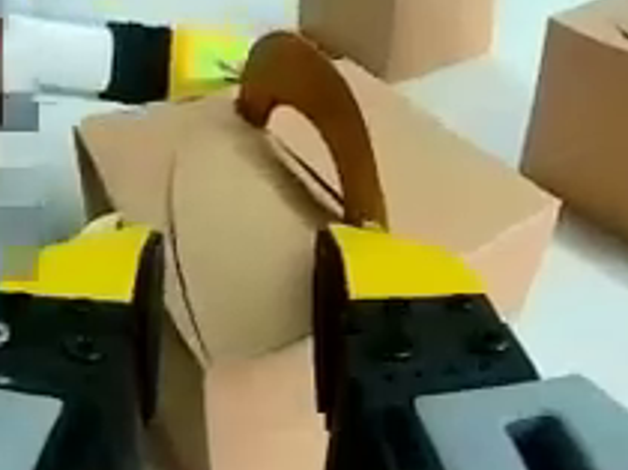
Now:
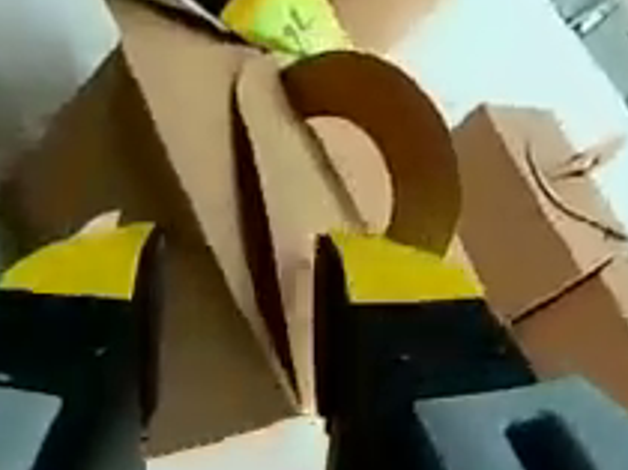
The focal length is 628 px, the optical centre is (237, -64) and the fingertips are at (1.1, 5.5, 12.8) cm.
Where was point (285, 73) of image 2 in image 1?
[239, 103]
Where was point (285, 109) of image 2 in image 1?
[251, 132]
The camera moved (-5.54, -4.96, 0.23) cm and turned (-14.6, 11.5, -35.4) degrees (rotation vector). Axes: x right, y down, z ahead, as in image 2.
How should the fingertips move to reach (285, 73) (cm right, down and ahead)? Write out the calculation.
In image 1: (239, 103)
Lens distortion: small
Corrected for the turn = (239, 103) rotated by (14.6, -11.5, 35.4) degrees = (70, -117)
Disparity in x = 70 − 285 = -215 px
Pixels from centre = 70 − 237 = -167 px
Depth = (focal length × move right − pixels from centre × move ahead) ÷ disparity = (628 × (-5.54) − (-167) × 0.23) ÷ (-215) = (-3479.12 − (-38.41)) ÷ (-215) = -3440.71 ÷ (-215) = 16.0 cm
Right of the camera = (x − centre x) × depth ÷ focal length = (285 − 237) × 16.0 ÷ 628 = 1.2 cm
Down from the camera = (y − centre y) × depth ÷ focal length = (73 − (-64)) × 16.0 ÷ 628 = 3.5 cm
From the fingertips = (right, down, depth) − fingertips = (1.2, 3.5, 16.0) − (1.1, 5.5, 12.8) = (0.1, -2.0, 3.2) cm
Is that point where the fingertips would close? no
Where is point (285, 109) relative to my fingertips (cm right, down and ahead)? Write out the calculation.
In image 1: (251, 132)
Lens distortion: small
Corrected for the turn = (251, 132) rotated by (14.6, -11.5, 35.4) degrees = (65, -87)
Disparity in x = 65 − 285 = -220 px
Pixels from centre = 65 − 237 = -172 px
Depth = (focal length × move right − pixels from centre × move ahead) ÷ disparity = (628 × (-5.54) − (-172) × 0.23) ÷ (-220) = (-3479.12 − (-39.56)) ÷ (-220) = -3439.56 ÷ (-220) = 15.6 cm
Right of the camera = (x − centre x) × depth ÷ focal length = (285 − 237) × 15.6 ÷ 628 = 1.2 cm
Down from the camera = (y − centre y) × depth ÷ focal length = (109 − (-64)) × 15.6 ÷ 628 = 4.3 cm
From the fingertips = (right, down, depth) − fingertips = (1.2, 4.3, 15.6) − (1.1, 5.5, 12.8) = (0.1, -1.2, 2.8) cm
Is that point where the fingertips would close? no
